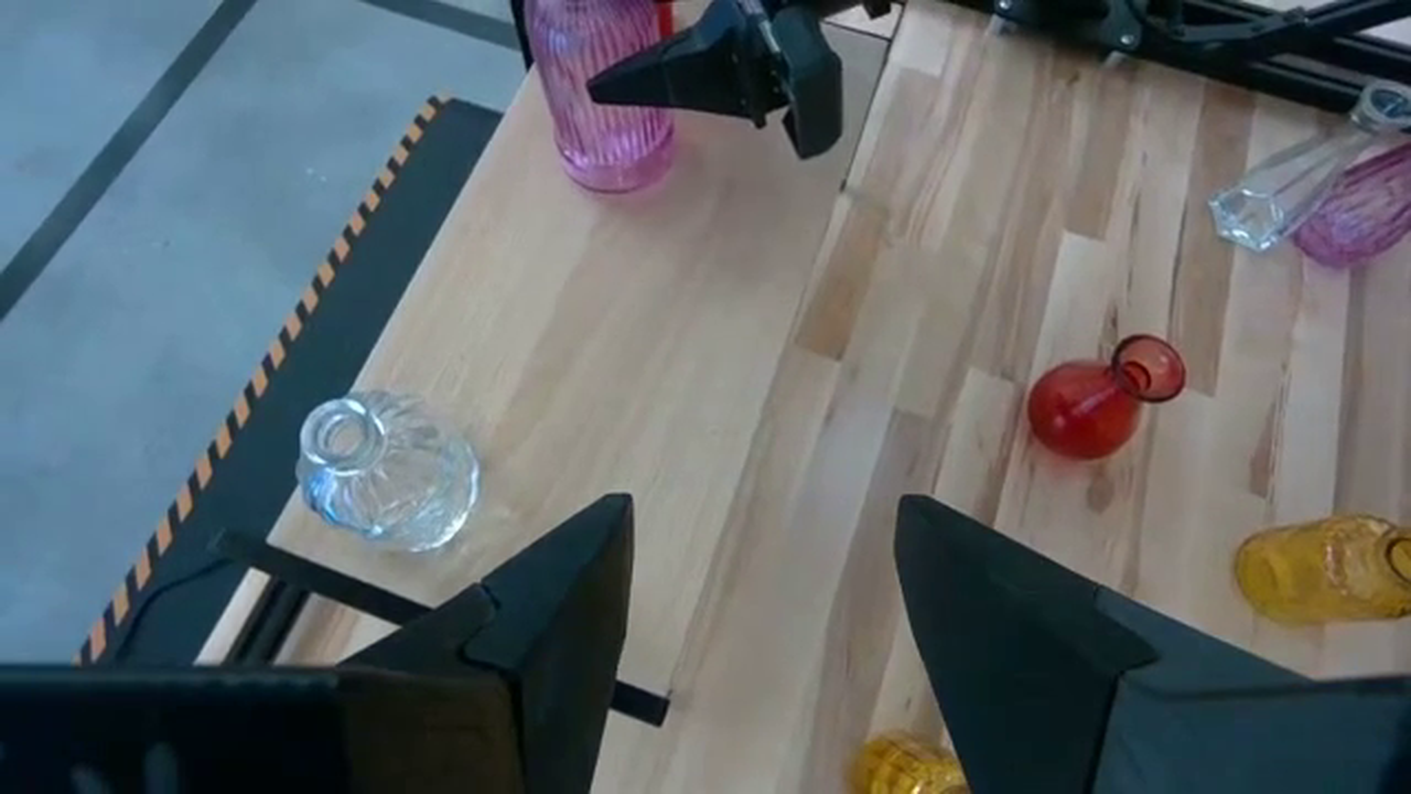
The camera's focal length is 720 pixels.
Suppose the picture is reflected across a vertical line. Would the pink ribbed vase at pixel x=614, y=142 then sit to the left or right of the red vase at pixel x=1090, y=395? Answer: Right.
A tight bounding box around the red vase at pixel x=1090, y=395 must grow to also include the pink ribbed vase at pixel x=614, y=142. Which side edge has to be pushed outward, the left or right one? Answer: Left.
